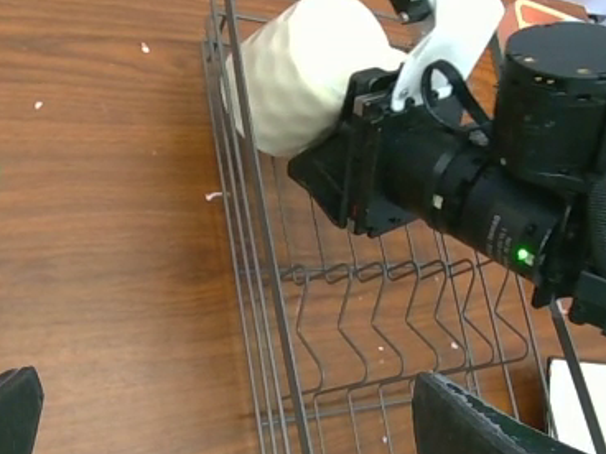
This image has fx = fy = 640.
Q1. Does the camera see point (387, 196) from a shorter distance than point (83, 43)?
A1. yes

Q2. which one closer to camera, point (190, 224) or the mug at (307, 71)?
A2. the mug at (307, 71)

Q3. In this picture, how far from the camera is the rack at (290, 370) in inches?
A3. 15.1 inches

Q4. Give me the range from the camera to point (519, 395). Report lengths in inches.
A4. 23.4 inches

